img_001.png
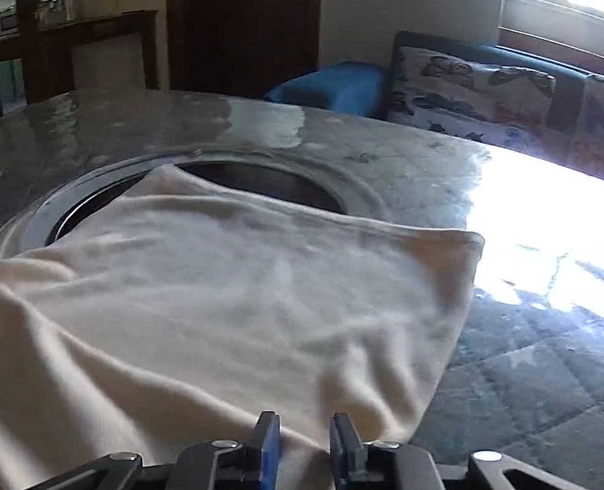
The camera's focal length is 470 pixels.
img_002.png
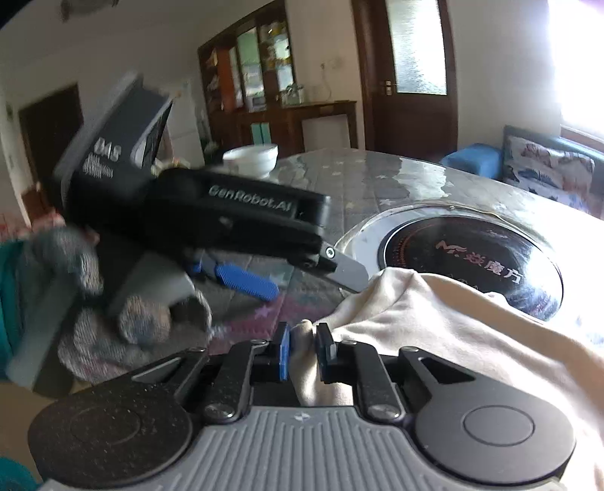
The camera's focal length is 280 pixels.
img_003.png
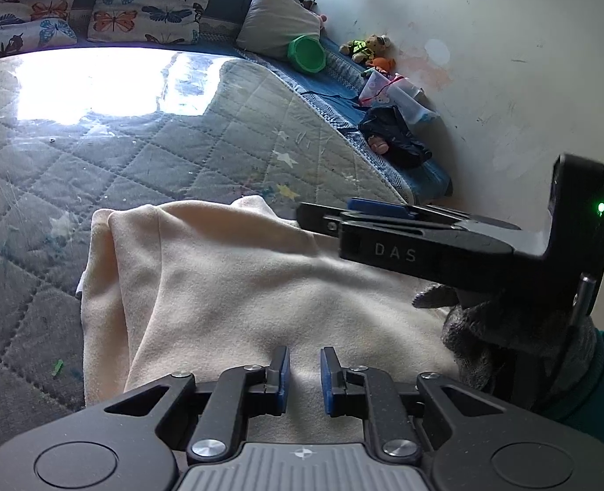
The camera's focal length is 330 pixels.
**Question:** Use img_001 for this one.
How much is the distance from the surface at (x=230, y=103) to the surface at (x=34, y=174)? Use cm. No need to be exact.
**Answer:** 31

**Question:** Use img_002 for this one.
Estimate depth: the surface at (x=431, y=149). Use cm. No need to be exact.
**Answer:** 201

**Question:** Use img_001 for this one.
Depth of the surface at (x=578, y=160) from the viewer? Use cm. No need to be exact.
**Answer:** 150

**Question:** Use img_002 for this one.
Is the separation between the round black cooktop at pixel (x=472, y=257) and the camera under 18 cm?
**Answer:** no

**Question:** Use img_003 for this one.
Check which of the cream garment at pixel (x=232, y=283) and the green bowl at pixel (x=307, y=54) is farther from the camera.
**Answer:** green bowl

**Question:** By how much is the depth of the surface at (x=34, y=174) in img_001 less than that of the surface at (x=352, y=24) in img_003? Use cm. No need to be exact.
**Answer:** 155

